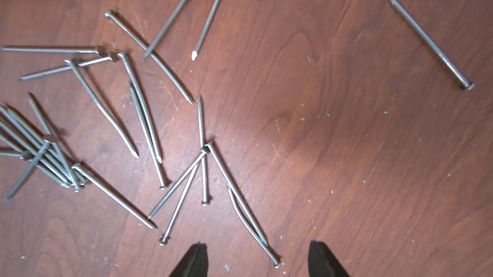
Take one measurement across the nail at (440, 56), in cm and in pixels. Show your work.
Real size ≈ 7.4 cm
Edge pixels: (389, 0), (471, 89)
Size in the image = √((471 − 389)² + (89 − 0)²) = 121 px
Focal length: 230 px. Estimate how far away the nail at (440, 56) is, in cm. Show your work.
Distance from the camera = focal length × real size ÷ size in the image = 230 × 7.4 ÷ 121 = 14.1 cm
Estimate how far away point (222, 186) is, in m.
0.167
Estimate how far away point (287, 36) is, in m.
0.144
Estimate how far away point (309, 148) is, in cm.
15.9
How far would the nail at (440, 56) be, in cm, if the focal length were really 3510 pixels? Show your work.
Distance from the camera = focal length × real size ÷ size in the image = 3510 × 7.4 ÷ 121 = 214.7 cm
